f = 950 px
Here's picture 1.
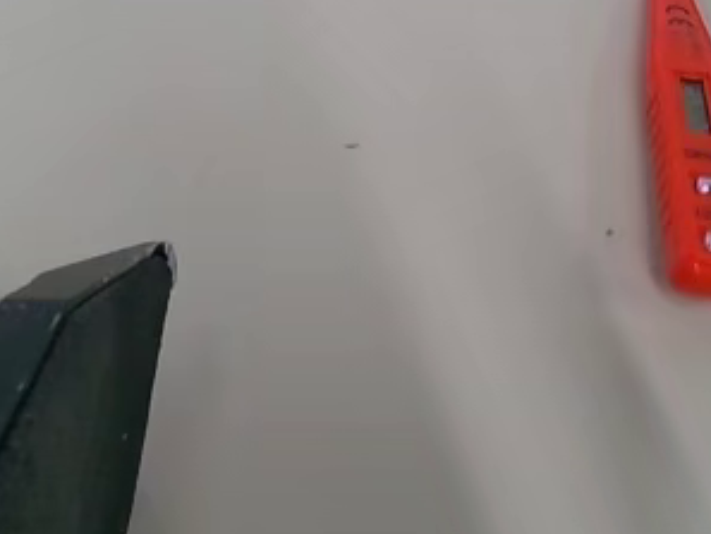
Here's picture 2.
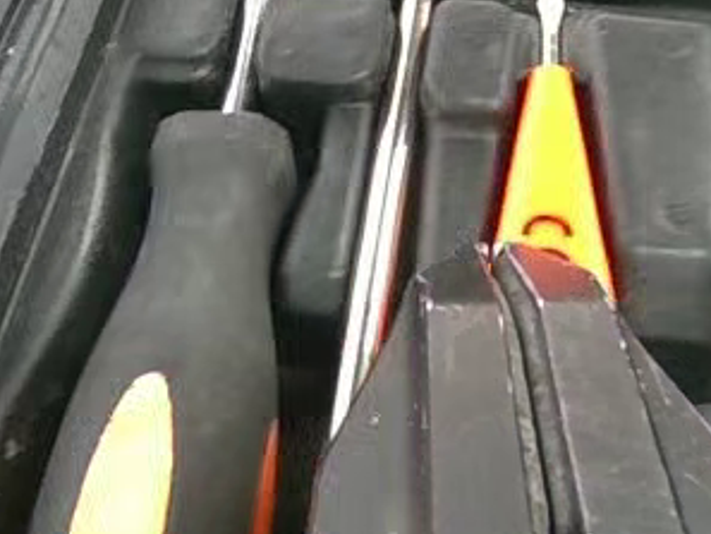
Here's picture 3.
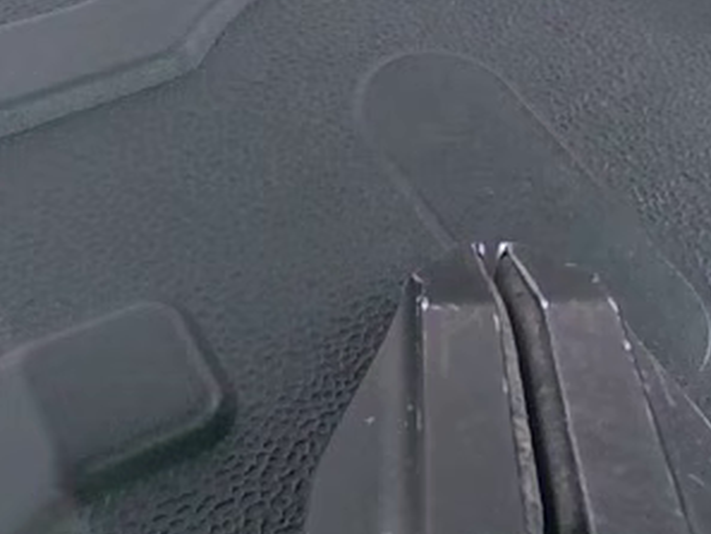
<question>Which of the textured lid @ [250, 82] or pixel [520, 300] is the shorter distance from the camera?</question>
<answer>pixel [520, 300]</answer>
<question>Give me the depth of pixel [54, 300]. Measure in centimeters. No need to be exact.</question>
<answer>11</answer>
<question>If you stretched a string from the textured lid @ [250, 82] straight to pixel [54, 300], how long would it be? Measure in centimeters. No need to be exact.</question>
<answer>4</answer>
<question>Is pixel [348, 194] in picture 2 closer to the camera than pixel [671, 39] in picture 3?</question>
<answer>Yes.</answer>
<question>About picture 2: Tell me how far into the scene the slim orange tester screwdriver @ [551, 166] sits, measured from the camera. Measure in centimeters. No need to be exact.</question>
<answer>12</answer>
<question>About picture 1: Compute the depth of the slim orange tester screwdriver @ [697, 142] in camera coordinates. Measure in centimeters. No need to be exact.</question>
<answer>18</answer>
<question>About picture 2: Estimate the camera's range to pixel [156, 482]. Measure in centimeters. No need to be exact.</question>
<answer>9</answer>
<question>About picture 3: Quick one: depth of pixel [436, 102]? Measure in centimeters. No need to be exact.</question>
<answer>13</answer>
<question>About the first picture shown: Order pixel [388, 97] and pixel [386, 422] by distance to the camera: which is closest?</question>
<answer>pixel [386, 422]</answer>
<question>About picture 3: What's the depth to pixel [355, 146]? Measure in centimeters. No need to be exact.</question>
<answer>13</answer>
